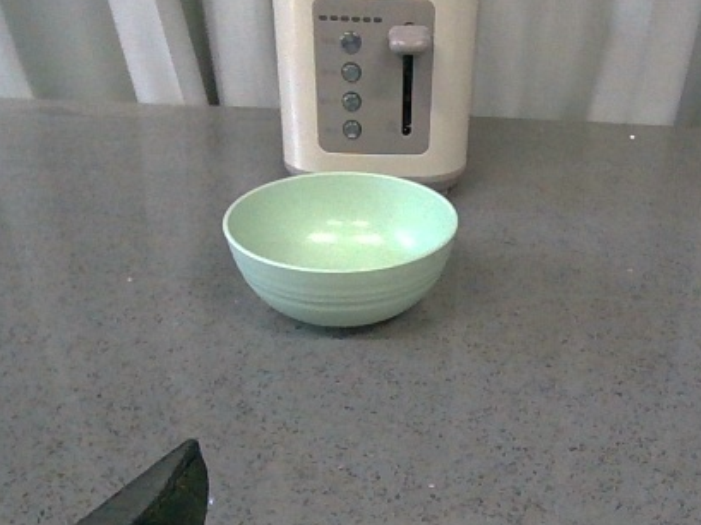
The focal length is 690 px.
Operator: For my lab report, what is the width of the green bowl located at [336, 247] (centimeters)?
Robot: 11.9 cm
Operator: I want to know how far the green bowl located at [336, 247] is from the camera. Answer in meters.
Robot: 0.459 m
